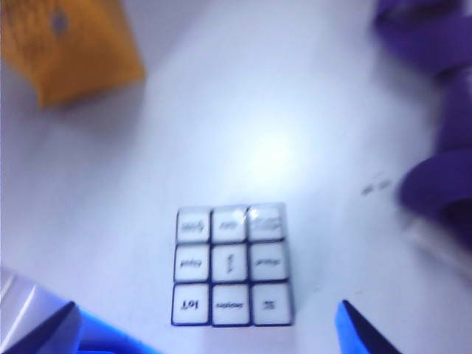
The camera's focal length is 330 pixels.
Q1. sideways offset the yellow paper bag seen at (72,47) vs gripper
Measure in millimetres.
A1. Left by 113 mm.

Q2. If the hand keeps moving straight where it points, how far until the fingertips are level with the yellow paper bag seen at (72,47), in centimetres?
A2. 18.6 cm.

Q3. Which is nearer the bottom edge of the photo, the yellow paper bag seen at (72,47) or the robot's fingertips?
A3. The robot's fingertips.

